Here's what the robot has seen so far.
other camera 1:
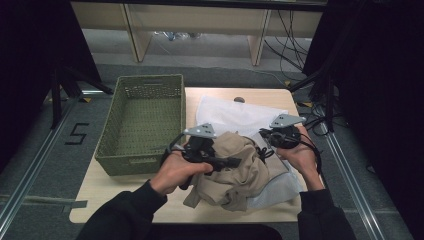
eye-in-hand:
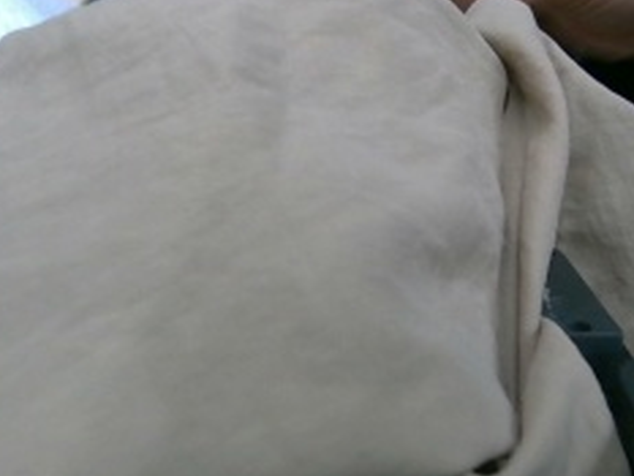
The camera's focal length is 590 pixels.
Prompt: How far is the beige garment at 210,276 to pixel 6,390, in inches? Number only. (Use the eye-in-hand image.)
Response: 0.9

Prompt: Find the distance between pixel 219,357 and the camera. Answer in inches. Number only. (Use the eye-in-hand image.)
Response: 2.5

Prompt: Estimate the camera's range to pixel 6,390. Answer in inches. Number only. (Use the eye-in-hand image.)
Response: 2.6

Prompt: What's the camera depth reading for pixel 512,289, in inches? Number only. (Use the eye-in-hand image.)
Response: 3.2

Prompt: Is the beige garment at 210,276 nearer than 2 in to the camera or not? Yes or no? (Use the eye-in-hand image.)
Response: No

